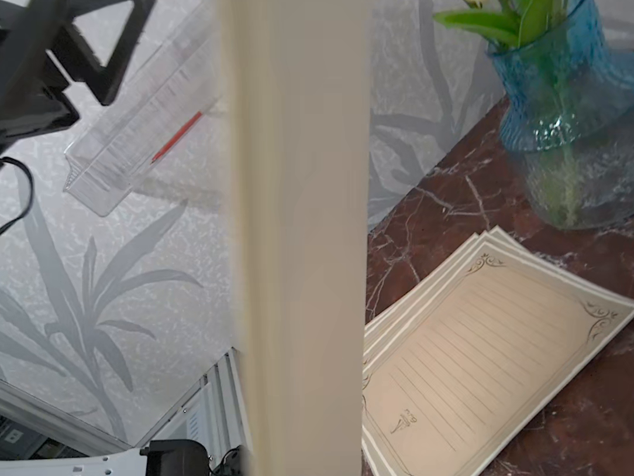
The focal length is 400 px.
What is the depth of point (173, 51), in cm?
54.1
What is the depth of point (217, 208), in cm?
64.8
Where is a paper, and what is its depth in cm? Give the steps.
Location: (501, 325)
Endpoints: (369, 457), (555, 267)
Size in pixels = sqrt((555 - 369)^2 + (457 - 267)^2) = 266 px
Actual size: about 26.8 cm
Depth = focal length * actual size / size in pixels = 400 * 26.8 / 266 = 40.3 cm
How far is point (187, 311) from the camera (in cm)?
70.9
